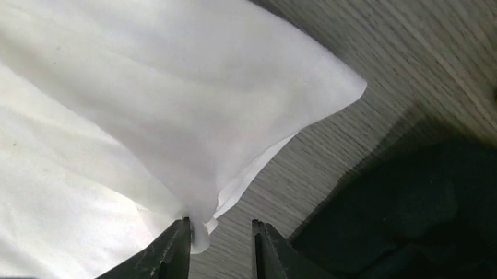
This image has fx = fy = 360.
left or right of the jaws: the white cloth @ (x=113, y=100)
Reply in plain English.
Answer:
To grasp the white cloth, the jaws have to slide left.
How far forward is the white cloth, measured from the fingertips along where the gripper points? Reply in plain English.
Answer:
Measured along the approach axis, the fingertips are short of the white cloth by 0.046 m.
